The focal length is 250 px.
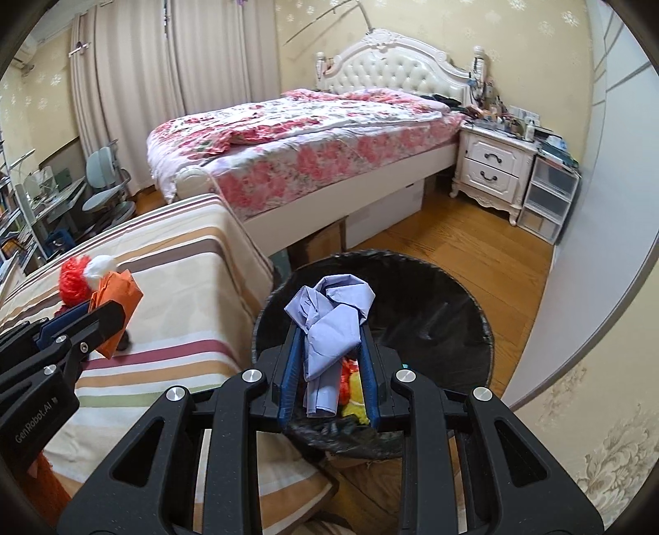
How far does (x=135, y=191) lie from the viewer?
2.108 metres

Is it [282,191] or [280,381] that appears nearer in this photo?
[280,381]

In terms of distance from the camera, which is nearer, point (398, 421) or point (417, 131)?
point (398, 421)

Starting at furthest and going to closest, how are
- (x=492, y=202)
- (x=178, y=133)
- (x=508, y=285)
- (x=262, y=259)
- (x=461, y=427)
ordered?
(x=492, y=202) > (x=178, y=133) > (x=508, y=285) > (x=262, y=259) > (x=461, y=427)

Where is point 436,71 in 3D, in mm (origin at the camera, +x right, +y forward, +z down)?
(838, 1434, -1532)

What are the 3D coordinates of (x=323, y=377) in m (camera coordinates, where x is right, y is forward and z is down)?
(-0.003, 0.100, 0.047)

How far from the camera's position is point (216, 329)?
194 mm

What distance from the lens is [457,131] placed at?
4.237 ft

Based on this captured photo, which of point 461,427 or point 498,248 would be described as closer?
point 461,427

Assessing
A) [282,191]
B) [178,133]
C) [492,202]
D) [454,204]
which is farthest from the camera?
[454,204]

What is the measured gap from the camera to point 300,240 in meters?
0.992

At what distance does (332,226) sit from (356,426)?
35.27 inches

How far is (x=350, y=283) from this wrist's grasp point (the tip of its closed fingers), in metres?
0.029

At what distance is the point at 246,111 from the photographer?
5.159 ft

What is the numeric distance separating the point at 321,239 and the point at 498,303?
32.40 inches

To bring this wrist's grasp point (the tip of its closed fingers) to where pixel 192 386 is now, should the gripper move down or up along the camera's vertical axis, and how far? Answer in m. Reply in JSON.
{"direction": "down", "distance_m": 0.051}

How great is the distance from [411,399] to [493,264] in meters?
1.307

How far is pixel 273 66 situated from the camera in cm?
236.2

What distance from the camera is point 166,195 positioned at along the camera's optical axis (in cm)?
58.3

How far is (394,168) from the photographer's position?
109.1cm

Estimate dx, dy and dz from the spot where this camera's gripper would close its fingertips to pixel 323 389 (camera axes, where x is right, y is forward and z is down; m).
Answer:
(-0.004, -0.033, 0.015)

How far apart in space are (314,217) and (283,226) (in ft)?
0.430

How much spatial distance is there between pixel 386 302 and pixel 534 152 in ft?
4.758

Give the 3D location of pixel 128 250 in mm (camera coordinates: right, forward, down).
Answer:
(-293, 283, -23)

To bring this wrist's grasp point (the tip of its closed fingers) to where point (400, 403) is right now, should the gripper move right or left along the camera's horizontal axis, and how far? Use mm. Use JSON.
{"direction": "right", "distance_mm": 21}

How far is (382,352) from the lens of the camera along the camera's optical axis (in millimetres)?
93

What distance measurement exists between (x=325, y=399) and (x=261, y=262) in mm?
405
